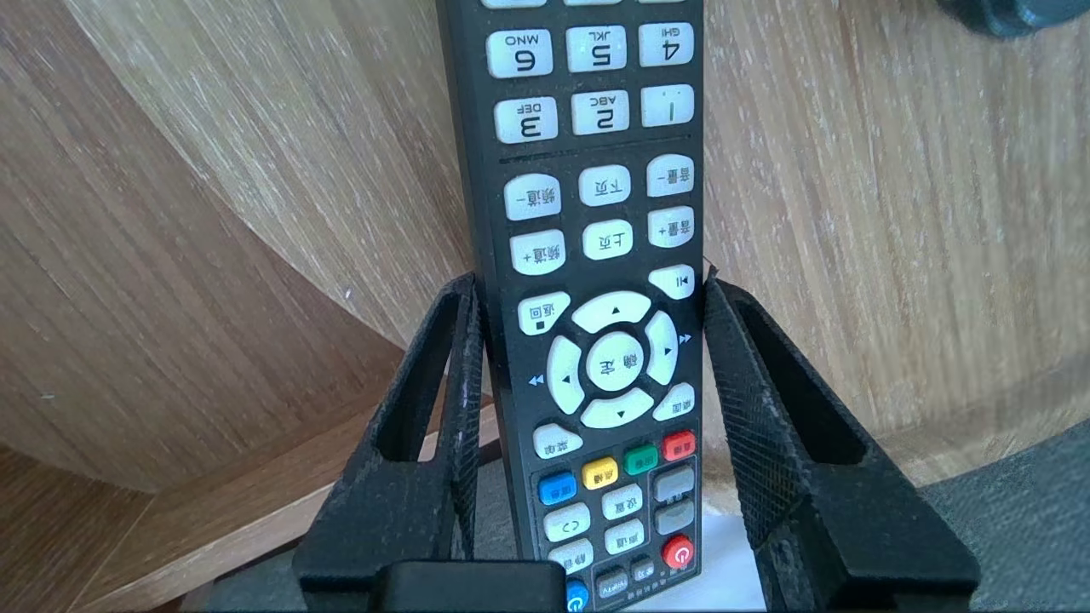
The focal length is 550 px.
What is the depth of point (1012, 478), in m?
0.36
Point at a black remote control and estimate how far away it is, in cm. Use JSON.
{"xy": [573, 71], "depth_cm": 9.7}
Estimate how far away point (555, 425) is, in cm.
11.5
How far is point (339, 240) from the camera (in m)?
0.12
